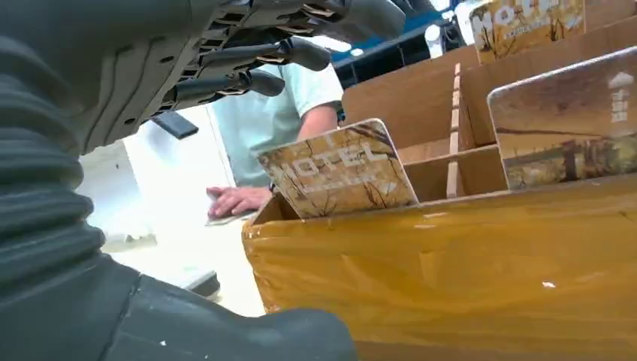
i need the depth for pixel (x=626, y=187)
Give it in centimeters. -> approximately 8.9 cm
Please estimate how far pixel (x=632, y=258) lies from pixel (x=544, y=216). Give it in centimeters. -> approximately 2.4 cm
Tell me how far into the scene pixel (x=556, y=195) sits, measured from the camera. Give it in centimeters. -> approximately 9.8 cm
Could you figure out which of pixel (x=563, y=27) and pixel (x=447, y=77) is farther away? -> pixel (x=447, y=77)
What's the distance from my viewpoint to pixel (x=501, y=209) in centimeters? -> approximately 10.5 cm
